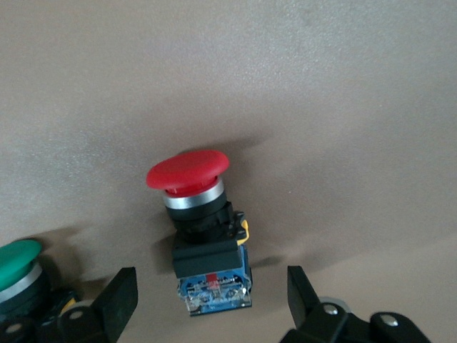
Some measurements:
> After img = np.flipud(img), which side of the red cap at (189, 173) is the green-capped button at (18, 254) on, right or left?
left
> If this photo were rotated 90 degrees clockwise, would the red cap at (189, 173) be above or below the green-capped button at (18, 254)?
below
